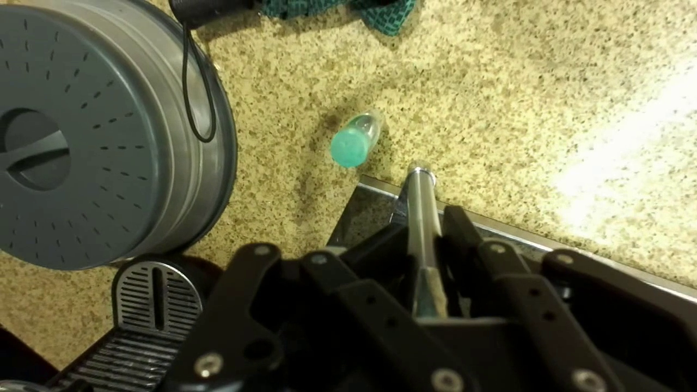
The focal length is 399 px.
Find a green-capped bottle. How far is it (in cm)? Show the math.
Position in the image: (349, 147)
Edges: (339, 130), (373, 149)
Size in pixels = √((373 − 339)² + (149 − 130)²) = 39 px
Physical size ≈ 2.4 cm
Distance = focal length × physical size ÷ size in pixels = 399 × 2.4 ÷ 39 = 24.6 cm
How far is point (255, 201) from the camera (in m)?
0.389
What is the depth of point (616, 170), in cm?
33.1
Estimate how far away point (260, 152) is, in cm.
37.4
